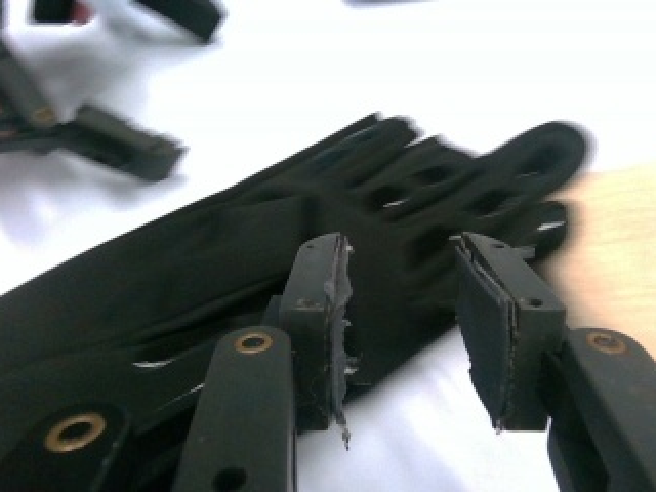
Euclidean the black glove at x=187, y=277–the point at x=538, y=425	12.9 centimetres
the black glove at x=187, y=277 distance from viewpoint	16.7 centimetres
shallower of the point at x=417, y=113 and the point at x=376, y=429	the point at x=376, y=429
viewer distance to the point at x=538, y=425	7.4 centimetres
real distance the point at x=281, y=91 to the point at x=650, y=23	18.1 centimetres
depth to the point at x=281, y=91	21.6 centimetres
